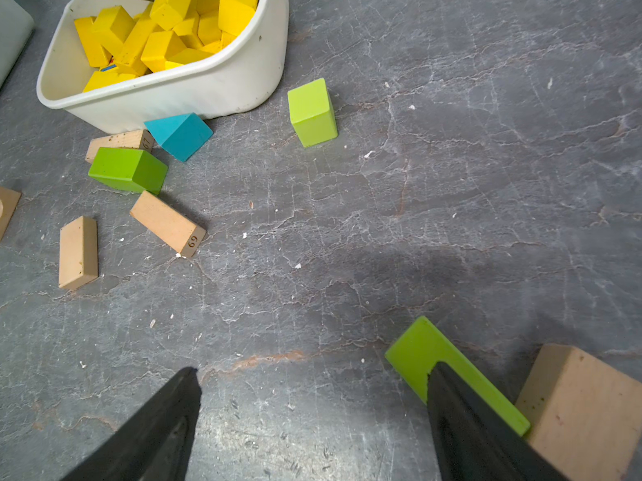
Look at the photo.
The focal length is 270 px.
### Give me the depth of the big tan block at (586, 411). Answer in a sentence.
The big tan block at (586, 411) sits about 12 centimetres away.

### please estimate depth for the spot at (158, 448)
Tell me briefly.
Close to 7 centimetres.

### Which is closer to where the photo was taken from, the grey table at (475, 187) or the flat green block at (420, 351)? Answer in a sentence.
I'd say the flat green block.

